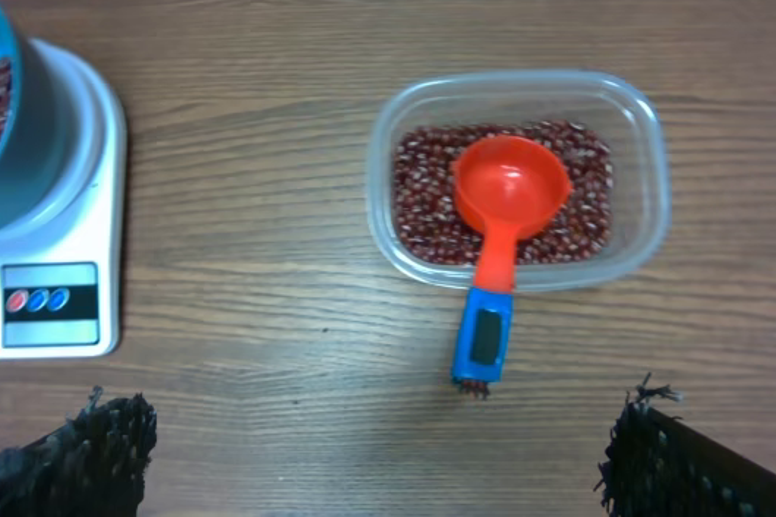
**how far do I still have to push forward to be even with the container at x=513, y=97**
approximately 21.6cm

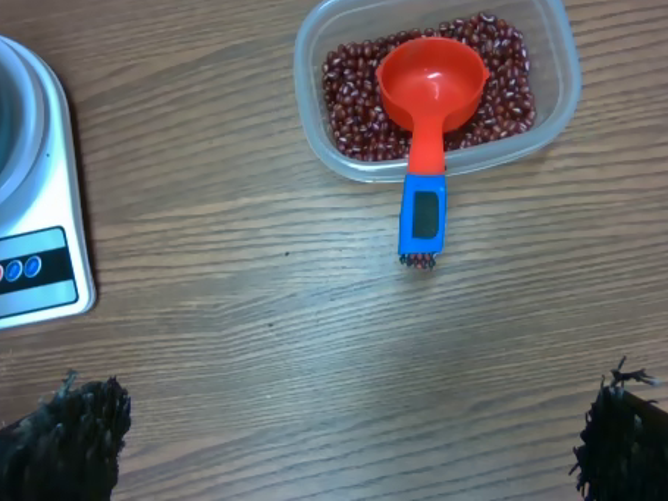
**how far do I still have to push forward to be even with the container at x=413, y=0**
approximately 25.2cm

